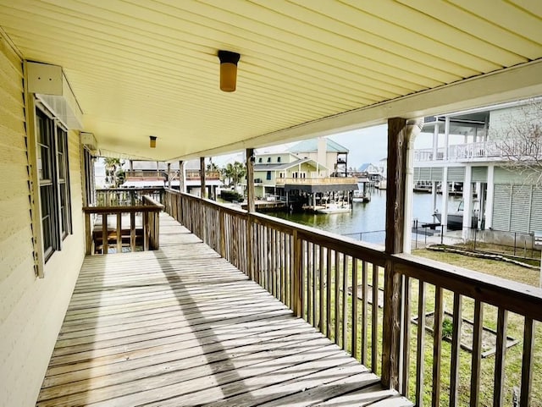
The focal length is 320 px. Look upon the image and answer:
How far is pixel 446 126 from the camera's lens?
40.0ft

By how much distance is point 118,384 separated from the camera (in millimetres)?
2283

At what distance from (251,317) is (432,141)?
14.2 meters

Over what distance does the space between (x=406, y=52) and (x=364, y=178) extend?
149 ft

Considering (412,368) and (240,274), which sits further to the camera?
(240,274)

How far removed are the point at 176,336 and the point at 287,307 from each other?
4.06ft

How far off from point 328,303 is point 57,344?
239cm

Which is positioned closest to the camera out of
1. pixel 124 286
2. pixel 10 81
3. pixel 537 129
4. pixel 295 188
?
pixel 10 81

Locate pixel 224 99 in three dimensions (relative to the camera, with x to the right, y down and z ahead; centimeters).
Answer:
(-40, -91, 283)

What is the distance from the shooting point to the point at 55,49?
1.97 meters

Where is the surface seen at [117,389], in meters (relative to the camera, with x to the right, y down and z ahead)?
(-1.06, 1.29, 2.23)

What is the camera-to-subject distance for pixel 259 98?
106 inches

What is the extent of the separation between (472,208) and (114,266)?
44.8ft

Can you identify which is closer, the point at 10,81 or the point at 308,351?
the point at 10,81

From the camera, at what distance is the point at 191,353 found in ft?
8.81

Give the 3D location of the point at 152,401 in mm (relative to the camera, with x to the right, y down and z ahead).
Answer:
(-774, 1299, 2115)

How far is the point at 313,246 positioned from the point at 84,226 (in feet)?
14.7

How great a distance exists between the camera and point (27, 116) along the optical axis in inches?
85.0

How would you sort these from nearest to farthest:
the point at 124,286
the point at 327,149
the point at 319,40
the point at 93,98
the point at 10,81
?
1. the point at 319,40
2. the point at 10,81
3. the point at 93,98
4. the point at 124,286
5. the point at 327,149

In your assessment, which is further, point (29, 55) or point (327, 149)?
point (327, 149)

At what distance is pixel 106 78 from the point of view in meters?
2.51

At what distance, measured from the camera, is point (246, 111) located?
10.4 ft

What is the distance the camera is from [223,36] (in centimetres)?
159
